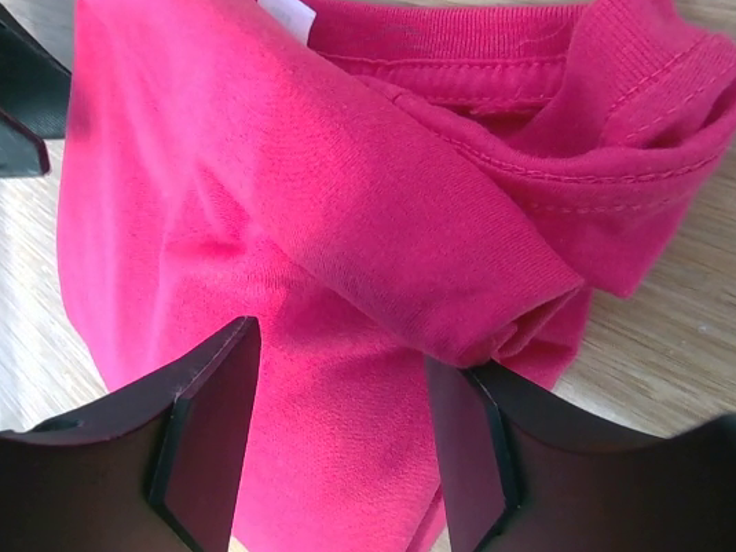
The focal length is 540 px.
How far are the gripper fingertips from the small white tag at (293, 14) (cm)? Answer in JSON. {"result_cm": 9.1}
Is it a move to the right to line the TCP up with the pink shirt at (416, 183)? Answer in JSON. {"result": true}
